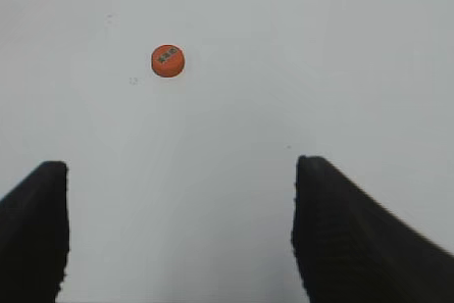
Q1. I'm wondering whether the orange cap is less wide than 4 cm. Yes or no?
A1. Yes.

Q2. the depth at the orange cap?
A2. 44.8 cm.

